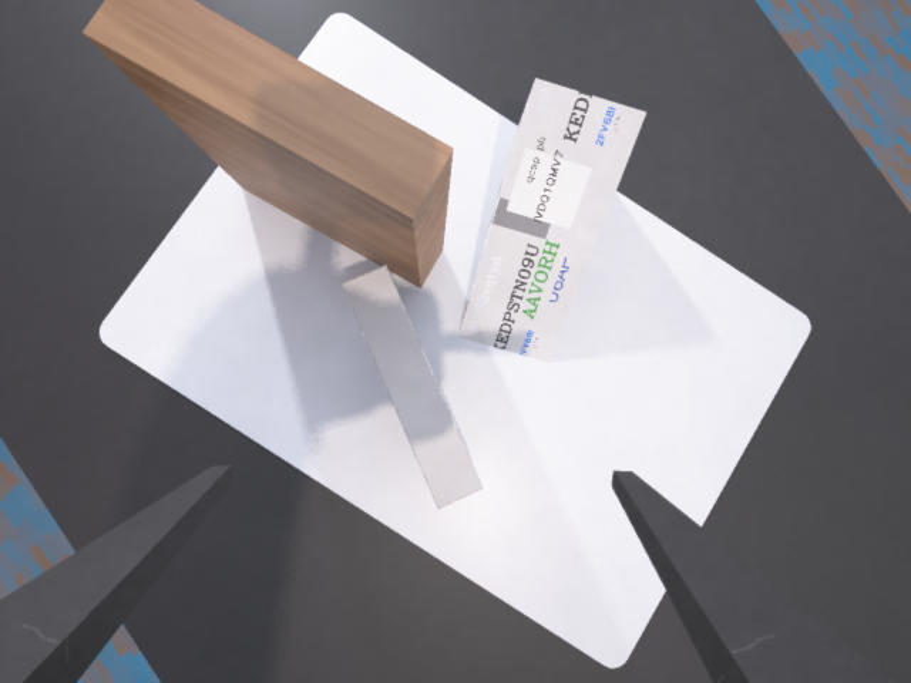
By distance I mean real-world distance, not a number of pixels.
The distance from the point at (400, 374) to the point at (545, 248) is 107 mm.
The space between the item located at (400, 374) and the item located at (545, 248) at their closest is 23 mm.
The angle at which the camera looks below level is 85°.
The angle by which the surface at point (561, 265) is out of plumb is 65°.
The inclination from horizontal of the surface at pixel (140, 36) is 0°.
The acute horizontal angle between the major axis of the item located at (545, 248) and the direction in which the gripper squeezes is 75°.
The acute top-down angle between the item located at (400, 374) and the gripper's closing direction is 66°.
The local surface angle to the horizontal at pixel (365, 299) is 0°.
